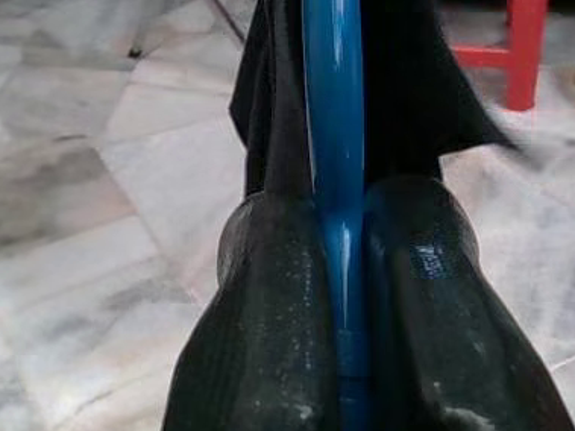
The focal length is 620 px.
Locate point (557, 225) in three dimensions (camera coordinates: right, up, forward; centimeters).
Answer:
(46.0, -1.6, 104.1)

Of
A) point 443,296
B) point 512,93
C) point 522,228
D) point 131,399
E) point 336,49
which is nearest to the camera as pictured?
point 443,296

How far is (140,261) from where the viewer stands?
1045mm

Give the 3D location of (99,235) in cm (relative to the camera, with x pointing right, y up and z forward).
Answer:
(-33.1, -3.5, 109.2)

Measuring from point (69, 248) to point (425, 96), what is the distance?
3.447 ft

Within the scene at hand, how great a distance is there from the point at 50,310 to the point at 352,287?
0.996 meters

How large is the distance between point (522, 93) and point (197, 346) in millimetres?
1262

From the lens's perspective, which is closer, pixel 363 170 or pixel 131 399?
pixel 363 170

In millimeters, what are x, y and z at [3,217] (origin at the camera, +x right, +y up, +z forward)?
(-524, -3, 1142)

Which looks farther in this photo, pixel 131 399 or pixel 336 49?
pixel 131 399

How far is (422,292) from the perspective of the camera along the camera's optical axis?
6.7 cm

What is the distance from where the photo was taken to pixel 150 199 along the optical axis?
1143mm

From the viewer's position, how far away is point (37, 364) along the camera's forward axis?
93.3cm

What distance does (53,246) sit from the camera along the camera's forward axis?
1.085 metres

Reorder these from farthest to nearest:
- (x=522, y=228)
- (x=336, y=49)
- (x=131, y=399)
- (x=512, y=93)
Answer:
(x=512, y=93), (x=522, y=228), (x=131, y=399), (x=336, y=49)

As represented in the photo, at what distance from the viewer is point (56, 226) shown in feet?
3.658

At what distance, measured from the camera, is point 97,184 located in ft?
3.873

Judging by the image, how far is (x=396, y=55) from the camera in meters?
0.110

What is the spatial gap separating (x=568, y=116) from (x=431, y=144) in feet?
4.053

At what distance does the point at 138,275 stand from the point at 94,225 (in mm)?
154

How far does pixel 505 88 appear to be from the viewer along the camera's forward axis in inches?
50.51

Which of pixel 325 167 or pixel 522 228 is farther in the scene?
pixel 522 228
